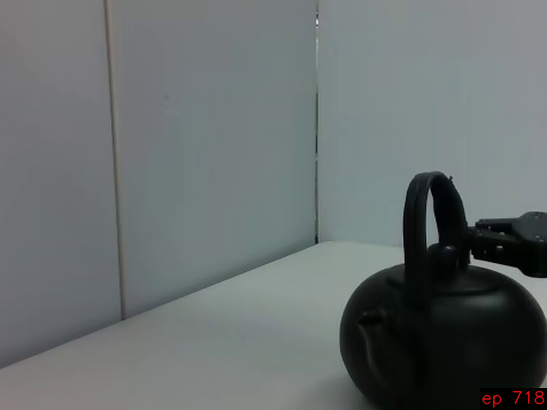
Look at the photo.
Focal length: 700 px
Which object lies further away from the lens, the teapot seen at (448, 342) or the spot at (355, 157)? the spot at (355, 157)
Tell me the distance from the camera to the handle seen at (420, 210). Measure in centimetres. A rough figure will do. 43 centimeters
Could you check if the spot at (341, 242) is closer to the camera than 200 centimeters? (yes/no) yes
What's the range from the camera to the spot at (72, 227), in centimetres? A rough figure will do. 61 centimeters
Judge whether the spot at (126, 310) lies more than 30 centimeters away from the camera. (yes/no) yes
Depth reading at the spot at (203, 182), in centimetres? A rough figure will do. 77 centimeters
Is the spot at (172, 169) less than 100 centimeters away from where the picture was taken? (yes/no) yes
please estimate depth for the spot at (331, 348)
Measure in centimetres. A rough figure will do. 58 centimeters
